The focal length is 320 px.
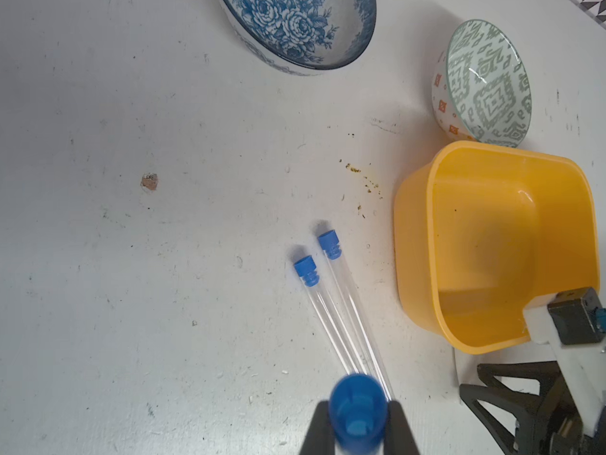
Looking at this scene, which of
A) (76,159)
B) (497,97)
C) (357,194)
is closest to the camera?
(76,159)

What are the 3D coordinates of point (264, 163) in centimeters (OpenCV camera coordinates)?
(-2.8, -4.8, 26.4)

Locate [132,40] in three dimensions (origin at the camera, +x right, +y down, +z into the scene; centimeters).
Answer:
(-11.5, -12.1, 23.7)

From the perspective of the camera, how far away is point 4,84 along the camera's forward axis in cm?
21.2

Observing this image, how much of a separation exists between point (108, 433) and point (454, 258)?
31.8 centimetres

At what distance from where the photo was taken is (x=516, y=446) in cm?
25.2

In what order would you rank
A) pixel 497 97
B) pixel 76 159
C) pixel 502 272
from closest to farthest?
pixel 76 159, pixel 497 97, pixel 502 272

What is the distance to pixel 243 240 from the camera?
0.253 metres

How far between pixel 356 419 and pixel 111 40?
10.38 inches

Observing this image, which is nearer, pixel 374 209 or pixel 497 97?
pixel 374 209

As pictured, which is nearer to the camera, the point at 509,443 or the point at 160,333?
the point at 160,333

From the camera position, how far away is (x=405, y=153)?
0.319 meters

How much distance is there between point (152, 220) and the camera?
0.233m

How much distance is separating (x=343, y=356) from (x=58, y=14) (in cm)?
30.3

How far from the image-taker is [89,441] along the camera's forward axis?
8.31 inches

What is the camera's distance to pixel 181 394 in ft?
0.755

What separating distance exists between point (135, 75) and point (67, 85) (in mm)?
39

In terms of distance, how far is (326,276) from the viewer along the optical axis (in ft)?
0.905

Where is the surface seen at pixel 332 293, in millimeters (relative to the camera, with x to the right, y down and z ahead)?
(28, 54, 277)

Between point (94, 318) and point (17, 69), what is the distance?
14.8 centimetres

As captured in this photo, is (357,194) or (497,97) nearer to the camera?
(357,194)

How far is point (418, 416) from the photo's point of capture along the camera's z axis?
0.300 metres

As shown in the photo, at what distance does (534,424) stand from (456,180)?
215 mm
